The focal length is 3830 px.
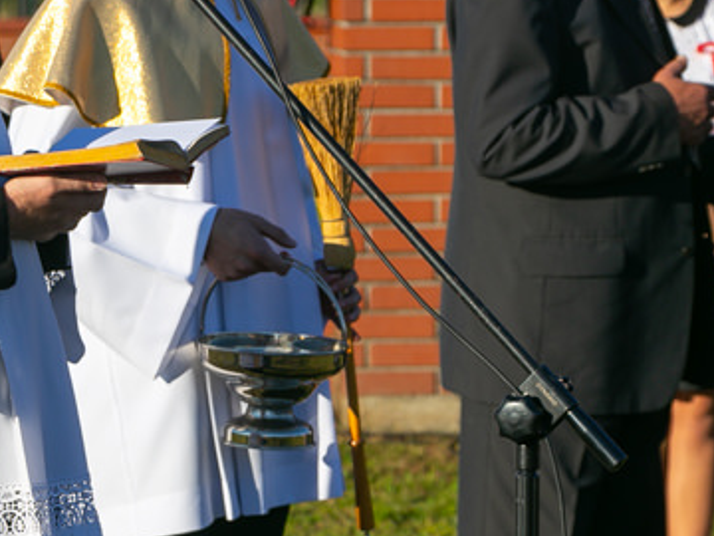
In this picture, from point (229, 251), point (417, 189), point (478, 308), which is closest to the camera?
point (478, 308)

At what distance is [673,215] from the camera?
7762mm

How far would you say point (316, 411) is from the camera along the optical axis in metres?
7.30

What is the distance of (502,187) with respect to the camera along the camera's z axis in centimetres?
775

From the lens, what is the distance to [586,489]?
25.1ft

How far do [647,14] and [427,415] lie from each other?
7.45 metres

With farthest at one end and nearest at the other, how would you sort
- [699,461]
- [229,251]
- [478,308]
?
[699,461] → [229,251] → [478,308]

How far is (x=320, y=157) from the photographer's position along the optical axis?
762cm

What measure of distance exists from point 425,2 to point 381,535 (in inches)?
123

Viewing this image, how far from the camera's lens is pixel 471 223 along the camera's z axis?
7908 mm

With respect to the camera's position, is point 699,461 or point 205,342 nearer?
point 205,342

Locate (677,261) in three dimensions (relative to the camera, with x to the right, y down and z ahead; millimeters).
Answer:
(650, -14, 7771)

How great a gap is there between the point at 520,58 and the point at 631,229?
1.54 feet

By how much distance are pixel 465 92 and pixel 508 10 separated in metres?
0.24

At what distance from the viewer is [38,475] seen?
535 centimetres

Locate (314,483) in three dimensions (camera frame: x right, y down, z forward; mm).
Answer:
(-80, 406, 7230)

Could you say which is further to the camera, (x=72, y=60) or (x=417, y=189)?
(x=417, y=189)

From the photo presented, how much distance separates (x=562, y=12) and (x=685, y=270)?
0.60 meters

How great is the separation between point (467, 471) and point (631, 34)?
3.16ft

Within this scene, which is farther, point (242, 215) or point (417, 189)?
point (417, 189)

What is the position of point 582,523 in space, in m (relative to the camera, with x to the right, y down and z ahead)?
(0.45, 0.51, 7.68)

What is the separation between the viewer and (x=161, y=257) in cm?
653

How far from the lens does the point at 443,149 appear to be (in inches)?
595
